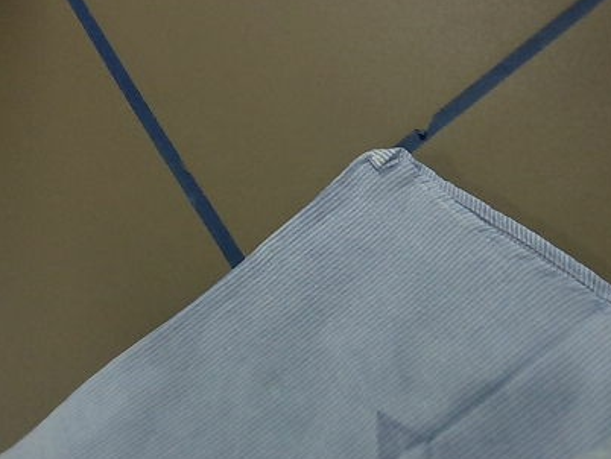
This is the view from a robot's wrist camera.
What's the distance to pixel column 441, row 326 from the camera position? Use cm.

Depth: 34.5 centimetres.

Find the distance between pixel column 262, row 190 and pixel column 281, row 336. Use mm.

The distance is about 87 millimetres.

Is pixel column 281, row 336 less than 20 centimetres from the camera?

nope

